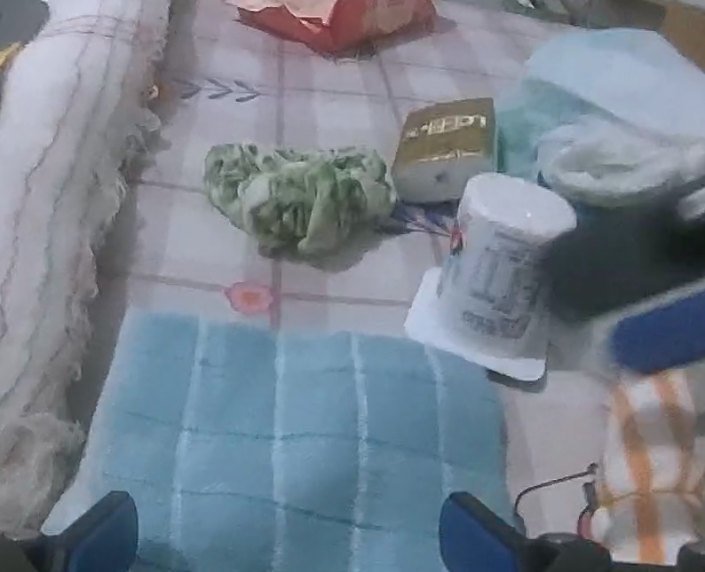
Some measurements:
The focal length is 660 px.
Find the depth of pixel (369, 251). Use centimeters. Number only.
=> 31.5
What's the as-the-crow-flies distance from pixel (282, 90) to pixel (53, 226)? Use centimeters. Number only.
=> 24.6
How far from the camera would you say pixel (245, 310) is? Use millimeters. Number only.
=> 271
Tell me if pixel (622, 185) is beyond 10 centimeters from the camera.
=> Yes
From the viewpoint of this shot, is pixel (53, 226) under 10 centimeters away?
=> No
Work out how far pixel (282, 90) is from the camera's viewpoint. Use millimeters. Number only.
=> 438
